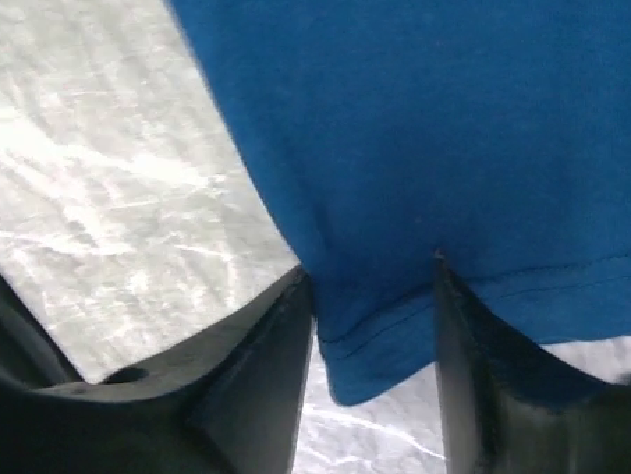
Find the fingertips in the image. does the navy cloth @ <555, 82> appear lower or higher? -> Higher.
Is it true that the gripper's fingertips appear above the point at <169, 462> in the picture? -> Yes.
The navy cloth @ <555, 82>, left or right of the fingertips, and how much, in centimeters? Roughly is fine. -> Right by 4 cm.
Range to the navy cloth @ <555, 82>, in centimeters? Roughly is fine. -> 11 cm.
